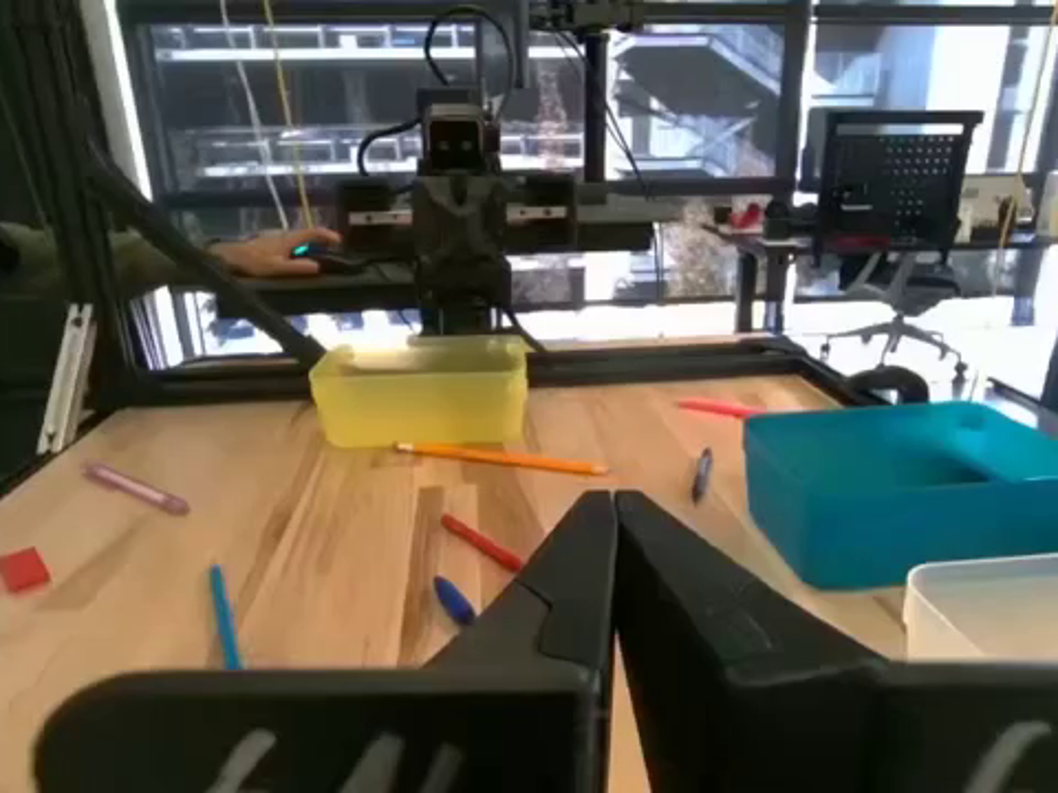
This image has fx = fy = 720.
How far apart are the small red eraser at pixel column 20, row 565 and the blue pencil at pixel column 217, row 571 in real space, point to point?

12.4 centimetres

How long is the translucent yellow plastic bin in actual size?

17.7 centimetres

